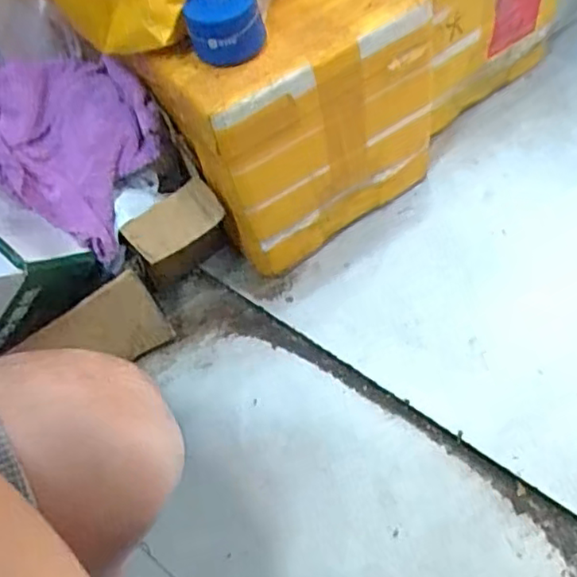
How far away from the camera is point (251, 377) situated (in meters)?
0.823

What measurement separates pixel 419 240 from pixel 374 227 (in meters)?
0.066

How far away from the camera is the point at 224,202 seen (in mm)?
783

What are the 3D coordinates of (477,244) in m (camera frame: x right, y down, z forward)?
(0.262, -0.061, 0.869)

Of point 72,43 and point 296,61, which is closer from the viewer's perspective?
point 296,61

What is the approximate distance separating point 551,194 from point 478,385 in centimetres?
34.0

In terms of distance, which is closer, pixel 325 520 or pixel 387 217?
pixel 325 520

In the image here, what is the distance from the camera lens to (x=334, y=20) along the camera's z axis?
2.280ft

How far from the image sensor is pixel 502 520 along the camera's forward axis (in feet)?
2.225

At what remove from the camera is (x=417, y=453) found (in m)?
0.735

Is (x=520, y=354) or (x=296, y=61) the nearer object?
(x=296, y=61)

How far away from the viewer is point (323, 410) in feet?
2.569

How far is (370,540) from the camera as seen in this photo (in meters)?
0.695

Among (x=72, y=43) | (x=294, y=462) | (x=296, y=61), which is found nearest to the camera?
(x=296, y=61)

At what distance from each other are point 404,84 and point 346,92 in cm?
9.3

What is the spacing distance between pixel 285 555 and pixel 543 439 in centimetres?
31.9

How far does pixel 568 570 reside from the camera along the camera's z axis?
0.640 metres

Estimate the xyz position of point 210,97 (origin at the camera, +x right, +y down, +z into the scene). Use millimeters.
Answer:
(-79, -194, 659)

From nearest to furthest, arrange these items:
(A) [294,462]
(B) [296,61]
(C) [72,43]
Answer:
1. (B) [296,61]
2. (A) [294,462]
3. (C) [72,43]

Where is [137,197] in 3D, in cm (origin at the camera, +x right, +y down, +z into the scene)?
(-19.1, -11.6, 83.0)

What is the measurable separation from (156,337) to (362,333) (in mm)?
274

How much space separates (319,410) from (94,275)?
32.0 centimetres

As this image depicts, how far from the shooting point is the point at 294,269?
88.9 centimetres
